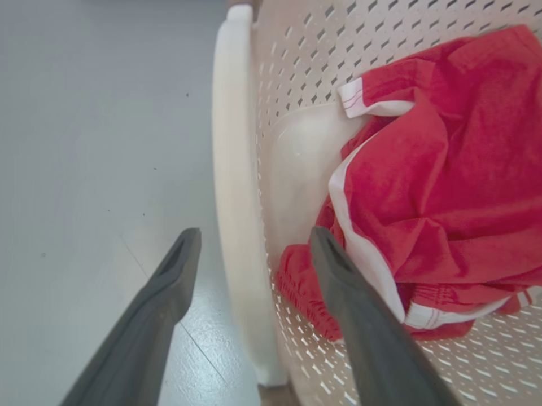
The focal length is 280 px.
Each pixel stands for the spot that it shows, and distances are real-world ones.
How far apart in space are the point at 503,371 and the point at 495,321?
5.6cm

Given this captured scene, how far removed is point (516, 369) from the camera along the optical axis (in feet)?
0.528

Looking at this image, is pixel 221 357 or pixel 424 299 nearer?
pixel 424 299

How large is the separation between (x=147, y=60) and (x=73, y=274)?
0.190 meters

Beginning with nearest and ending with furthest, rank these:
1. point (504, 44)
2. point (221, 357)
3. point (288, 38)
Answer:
1. point (288, 38)
2. point (504, 44)
3. point (221, 357)

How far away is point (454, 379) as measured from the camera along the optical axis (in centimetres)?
15.8

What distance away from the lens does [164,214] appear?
22.5 cm

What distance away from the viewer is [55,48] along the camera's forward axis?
223mm

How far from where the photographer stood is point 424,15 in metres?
0.159

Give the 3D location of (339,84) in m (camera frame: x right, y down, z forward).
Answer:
(0.051, -0.090, 0.208)

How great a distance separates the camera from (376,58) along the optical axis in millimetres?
191

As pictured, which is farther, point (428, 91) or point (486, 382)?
point (428, 91)

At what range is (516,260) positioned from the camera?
15.5 centimetres

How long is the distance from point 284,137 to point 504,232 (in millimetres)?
155

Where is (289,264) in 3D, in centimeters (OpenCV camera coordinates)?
(1.2, 4.0, 18.5)

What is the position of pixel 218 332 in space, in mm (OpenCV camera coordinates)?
(-42, 103, 219)

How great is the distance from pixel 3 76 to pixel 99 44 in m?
0.087

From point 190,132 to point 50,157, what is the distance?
4.63 inches

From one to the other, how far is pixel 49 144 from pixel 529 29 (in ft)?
1.161

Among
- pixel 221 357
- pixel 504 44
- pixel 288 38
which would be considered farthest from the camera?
pixel 221 357

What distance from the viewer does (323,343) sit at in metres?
0.164

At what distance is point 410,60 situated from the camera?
0.629 ft

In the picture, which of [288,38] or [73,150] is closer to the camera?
[288,38]
